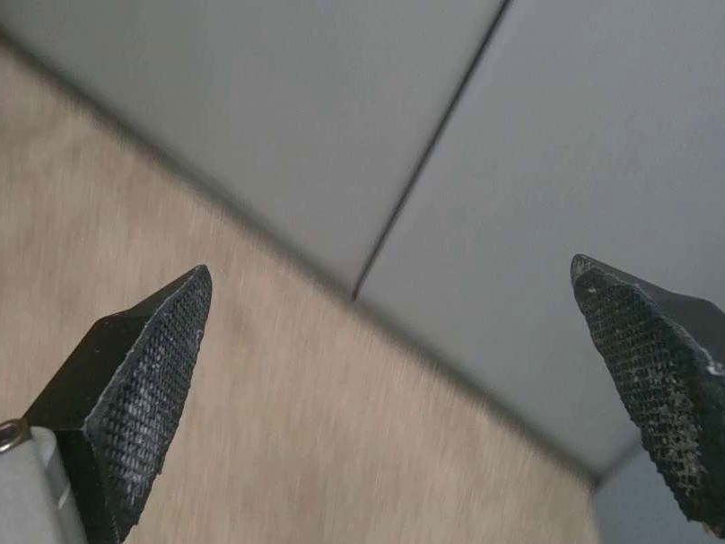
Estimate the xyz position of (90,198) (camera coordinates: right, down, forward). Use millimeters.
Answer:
(-266, -53, 417)

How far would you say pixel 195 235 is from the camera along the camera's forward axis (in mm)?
468

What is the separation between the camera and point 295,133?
18.81 inches

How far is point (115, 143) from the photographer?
465 mm

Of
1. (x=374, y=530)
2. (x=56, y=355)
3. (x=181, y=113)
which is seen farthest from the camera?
(x=181, y=113)

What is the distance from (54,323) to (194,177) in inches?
8.11

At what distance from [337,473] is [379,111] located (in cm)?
27.6

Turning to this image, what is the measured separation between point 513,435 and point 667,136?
1.103ft

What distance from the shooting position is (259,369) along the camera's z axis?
42.6 cm

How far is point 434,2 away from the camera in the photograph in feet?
1.343

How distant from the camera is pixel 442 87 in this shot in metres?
0.438

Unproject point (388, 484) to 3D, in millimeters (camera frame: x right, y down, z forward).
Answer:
(26, 160, 440)

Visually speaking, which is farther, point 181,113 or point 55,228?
point 181,113

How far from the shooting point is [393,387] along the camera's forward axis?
20.43 inches

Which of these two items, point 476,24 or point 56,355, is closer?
point 56,355

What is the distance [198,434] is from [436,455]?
268 millimetres

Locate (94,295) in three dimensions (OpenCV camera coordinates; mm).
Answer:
(-231, 15, 369)

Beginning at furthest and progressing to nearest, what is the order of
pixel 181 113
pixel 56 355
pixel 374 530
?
pixel 181 113 > pixel 374 530 > pixel 56 355

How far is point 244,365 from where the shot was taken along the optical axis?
1.368ft

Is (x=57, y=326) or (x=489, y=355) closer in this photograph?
(x=57, y=326)

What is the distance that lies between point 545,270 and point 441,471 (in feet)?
0.684

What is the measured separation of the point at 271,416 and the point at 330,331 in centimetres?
12.4

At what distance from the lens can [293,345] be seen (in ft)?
1.527
